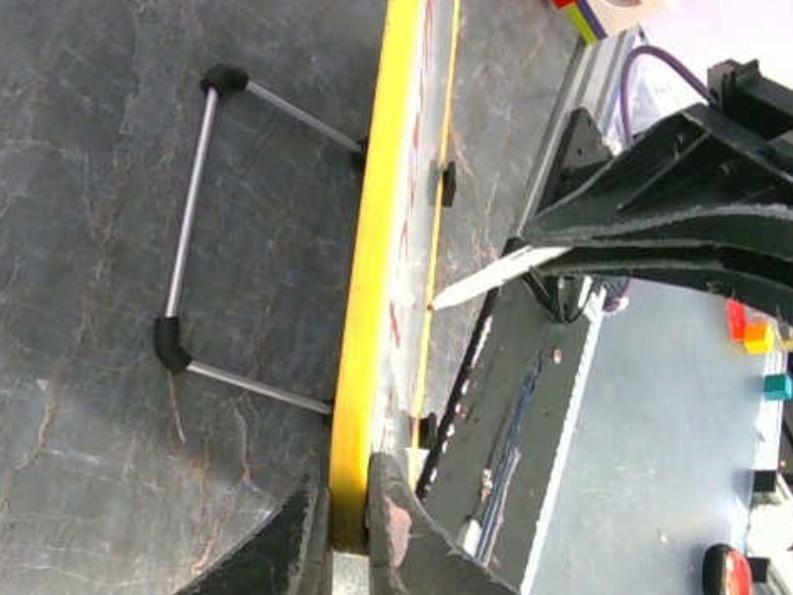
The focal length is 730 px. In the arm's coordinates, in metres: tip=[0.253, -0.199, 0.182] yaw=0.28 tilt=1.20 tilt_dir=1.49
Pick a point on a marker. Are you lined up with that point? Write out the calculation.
Marker: pixel (527, 258)
Spot straight below the gripper: (43, 491)
Gap right in the picture: about 0.155 m
Gap up in the picture: about 0.099 m
Picture right, in the arm's axes = (cos(yaw), sin(yaw)) = (cos(0.28), sin(0.28)) = (0.961, 0.276)
Picture up, in the arm's axes = (-sin(yaw), cos(yaw)) = (-0.276, 0.961)
Move = gap right * picture right + gap up * picture up = 0.155 * (0.961, 0.276) + 0.099 * (-0.276, 0.961) = (0.122, 0.138) m
Target = tip + move = (0.253, -0.199) + (0.122, 0.138) = (0.375, -0.061) m
Length of the move = sqrt(0.122^2 + 0.138^2) = 0.184 m
Lined up (within 0.02 m)? 0.184 >= 0.02, so no
